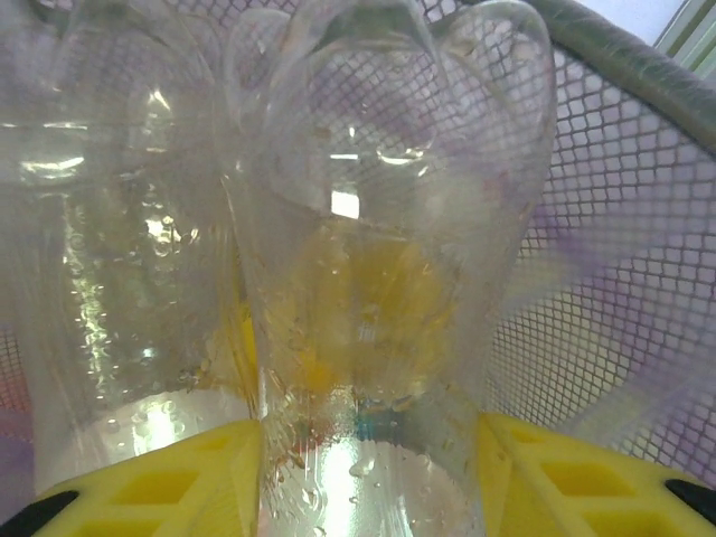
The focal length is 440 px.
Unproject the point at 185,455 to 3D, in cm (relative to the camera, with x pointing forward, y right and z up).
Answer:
(7.4, -3.0, -3.2)

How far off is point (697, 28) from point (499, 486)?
1.332ft

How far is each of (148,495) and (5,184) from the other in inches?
4.08

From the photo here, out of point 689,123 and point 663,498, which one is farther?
point 689,123

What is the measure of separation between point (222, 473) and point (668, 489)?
0.066 m

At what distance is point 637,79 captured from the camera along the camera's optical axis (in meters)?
0.082

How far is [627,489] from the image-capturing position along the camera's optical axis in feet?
0.208

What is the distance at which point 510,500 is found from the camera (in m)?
0.072

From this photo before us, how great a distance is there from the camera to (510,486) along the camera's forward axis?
0.234 ft

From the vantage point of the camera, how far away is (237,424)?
8.7 centimetres

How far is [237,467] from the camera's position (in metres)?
0.076

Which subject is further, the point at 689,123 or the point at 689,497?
the point at 689,123

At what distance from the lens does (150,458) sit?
0.074 meters

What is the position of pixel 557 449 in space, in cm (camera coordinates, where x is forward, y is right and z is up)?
(7.3, 3.3, -3.0)

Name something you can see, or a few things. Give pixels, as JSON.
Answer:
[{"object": "clear lobed-base plastic bottle", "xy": [369, 224]}]

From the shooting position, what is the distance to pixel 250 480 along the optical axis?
82 mm
